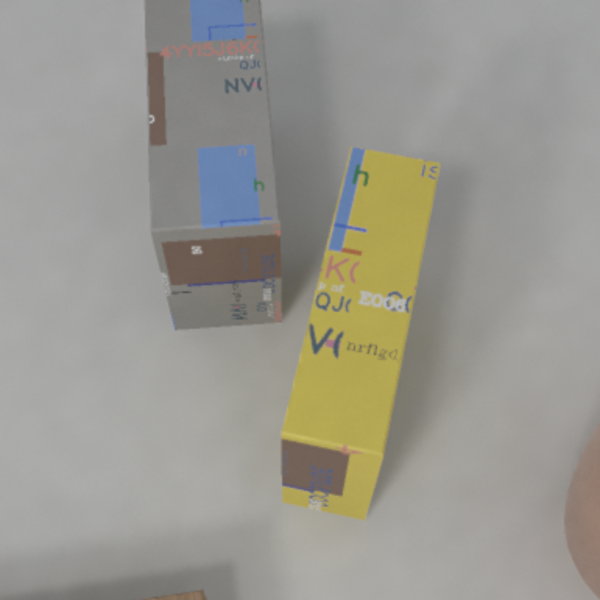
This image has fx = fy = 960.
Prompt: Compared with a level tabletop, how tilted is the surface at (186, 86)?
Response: Approximately 0 degrees

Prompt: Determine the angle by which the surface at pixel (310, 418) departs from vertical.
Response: Approximately 90 degrees

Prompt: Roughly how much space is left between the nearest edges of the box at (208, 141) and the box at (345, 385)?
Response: Approximately 1.8 centimeters

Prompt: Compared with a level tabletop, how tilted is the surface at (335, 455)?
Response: Approximately 90 degrees

